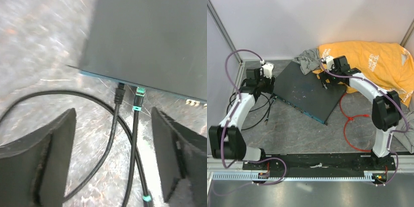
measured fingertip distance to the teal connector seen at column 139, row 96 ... 12.3 centimeters
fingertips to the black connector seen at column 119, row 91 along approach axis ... 8.9 centimeters
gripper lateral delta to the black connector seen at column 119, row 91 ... 0.6 centimeters to the right
